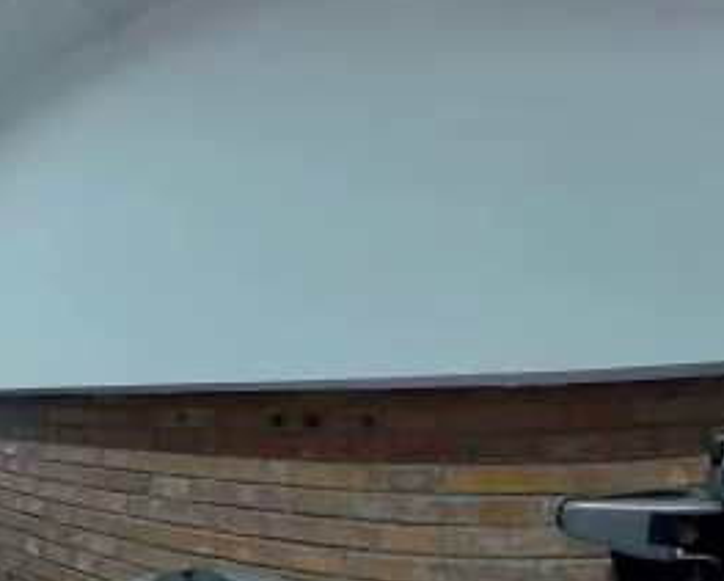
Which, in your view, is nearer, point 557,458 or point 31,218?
point 557,458

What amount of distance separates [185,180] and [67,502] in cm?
96.7

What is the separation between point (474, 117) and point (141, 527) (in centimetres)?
123.9

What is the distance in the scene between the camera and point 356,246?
35.28 inches

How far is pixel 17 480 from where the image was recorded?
860 millimetres

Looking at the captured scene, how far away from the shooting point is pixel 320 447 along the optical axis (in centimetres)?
85.5

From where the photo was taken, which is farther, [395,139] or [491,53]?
[491,53]

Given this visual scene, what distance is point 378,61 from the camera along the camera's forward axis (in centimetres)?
113.6

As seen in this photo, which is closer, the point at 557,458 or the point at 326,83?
the point at 557,458

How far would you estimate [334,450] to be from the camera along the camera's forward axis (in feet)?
2.788

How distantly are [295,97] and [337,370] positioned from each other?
2.486 ft

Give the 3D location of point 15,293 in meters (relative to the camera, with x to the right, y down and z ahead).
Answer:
(-1.060, -0.038, 1.008)

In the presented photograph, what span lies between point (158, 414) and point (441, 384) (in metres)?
0.669

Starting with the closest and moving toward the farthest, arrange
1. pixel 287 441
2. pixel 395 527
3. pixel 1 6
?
pixel 395 527 → pixel 287 441 → pixel 1 6

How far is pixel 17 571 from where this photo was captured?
0.725 m

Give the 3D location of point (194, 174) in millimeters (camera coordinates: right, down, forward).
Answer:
(-425, -326, 1066)

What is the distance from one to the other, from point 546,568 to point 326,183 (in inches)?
35.27

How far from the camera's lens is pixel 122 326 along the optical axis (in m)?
0.888

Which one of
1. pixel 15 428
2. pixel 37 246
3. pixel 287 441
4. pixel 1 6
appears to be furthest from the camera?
pixel 1 6

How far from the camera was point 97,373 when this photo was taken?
83.9cm

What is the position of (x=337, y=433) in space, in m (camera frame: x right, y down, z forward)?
(-0.040, 0.297, 0.866)

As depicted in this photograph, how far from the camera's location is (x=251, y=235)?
3.104 feet

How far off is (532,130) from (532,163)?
0.093m
